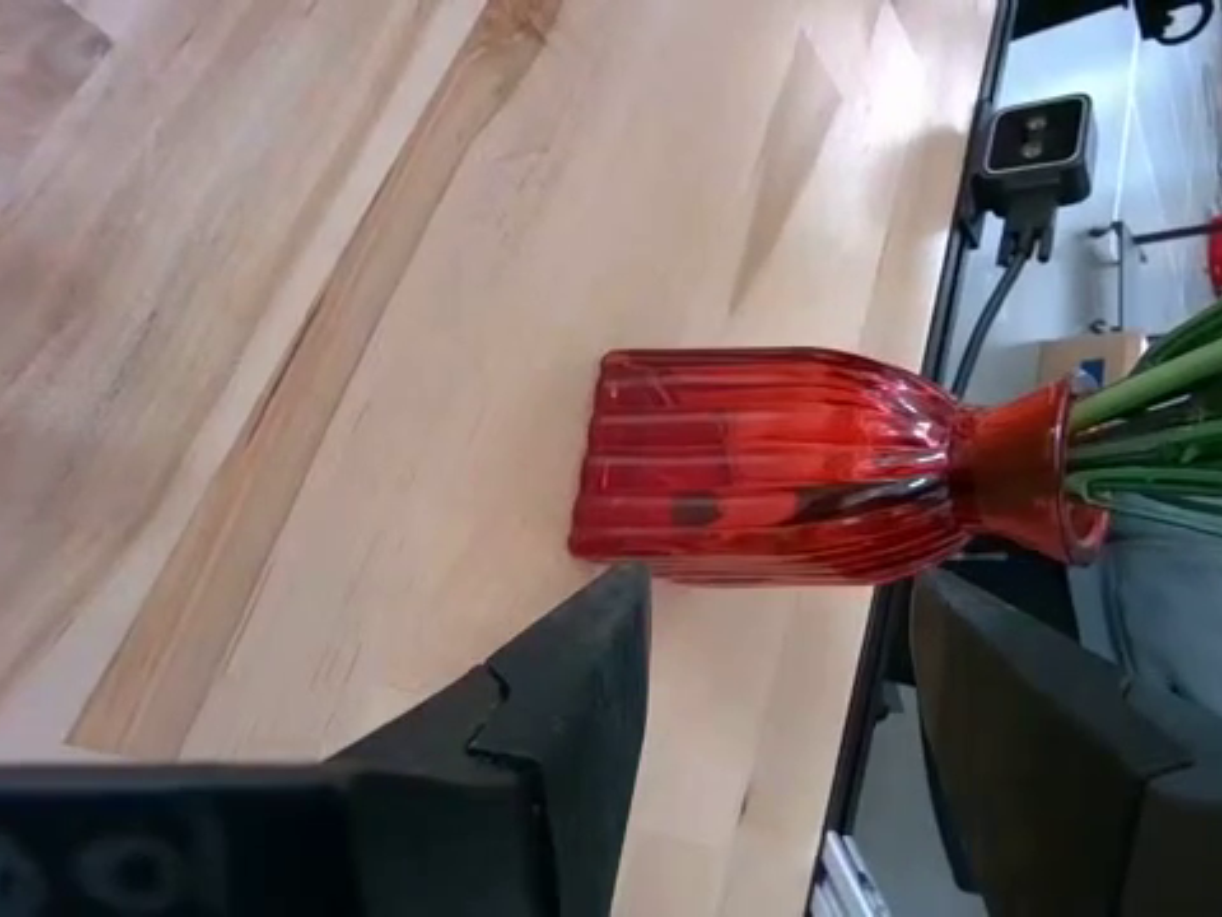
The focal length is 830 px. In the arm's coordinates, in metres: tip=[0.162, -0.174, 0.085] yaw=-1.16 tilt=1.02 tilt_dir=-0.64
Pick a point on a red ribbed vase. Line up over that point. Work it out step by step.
Red ribbed vase: at (765, 469)
Where the gripper would land: (411, 587)
Offset right in the image ~ 0.051 m
Offset up in the image ~ 0.024 m
Image right, in the arm's axes = (cos(yaw), sin(yaw)) = (cos(-1.16), sin(-1.16)) = (0.399, -0.917)
Image up, in the arm's axes = (-sin(yaw), cos(yaw)) = (0.917, 0.399)
Move = offset right * image right + offset up * image up = 0.051 * (0.399, -0.917) + 0.024 * (0.917, 0.399) = (0.042, -0.037) m
Target = tip + move = (0.162, -0.174) + (0.042, -0.037) = (0.204, -0.211) m
Distance to move = sqrt(0.042**2 + (-0.037)**2) = 0.056 m
Lined up already (within 0.02 m)? 0.056 >= 0.02, so no
